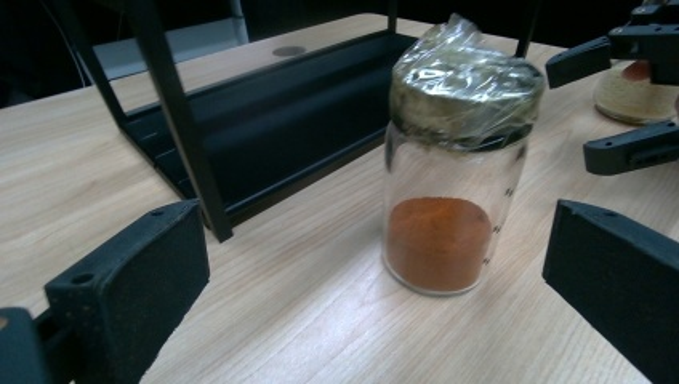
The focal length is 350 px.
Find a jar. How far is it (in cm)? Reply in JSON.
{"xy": [454, 160], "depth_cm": 16.5}
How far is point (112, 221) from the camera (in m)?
0.28
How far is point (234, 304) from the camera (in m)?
0.22
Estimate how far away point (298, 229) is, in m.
0.27
